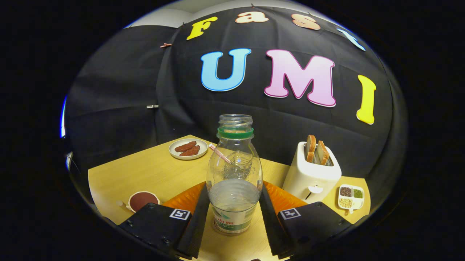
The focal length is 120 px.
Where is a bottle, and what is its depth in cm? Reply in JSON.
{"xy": [234, 178], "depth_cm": 9.5}
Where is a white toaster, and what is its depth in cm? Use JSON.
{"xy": [312, 178], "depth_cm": 19.0}
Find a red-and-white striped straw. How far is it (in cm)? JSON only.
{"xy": [217, 150], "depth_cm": 10.3}
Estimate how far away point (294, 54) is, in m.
0.382
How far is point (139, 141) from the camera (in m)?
0.797
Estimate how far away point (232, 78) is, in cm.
56.1
